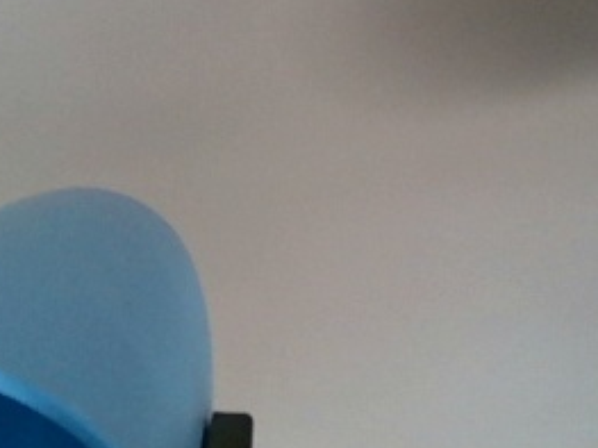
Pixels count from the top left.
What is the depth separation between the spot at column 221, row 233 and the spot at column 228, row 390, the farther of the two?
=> 0.088m.
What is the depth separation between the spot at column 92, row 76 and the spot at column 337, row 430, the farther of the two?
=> 0.128m.
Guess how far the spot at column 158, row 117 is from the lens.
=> 0.399m from the camera.
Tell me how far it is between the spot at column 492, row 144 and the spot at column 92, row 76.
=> 0.180m
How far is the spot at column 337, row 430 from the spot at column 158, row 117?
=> That's roughly 0.225m.
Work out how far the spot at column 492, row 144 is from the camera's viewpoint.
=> Estimated at 0.357m.
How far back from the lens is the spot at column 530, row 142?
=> Maybe 0.351m.
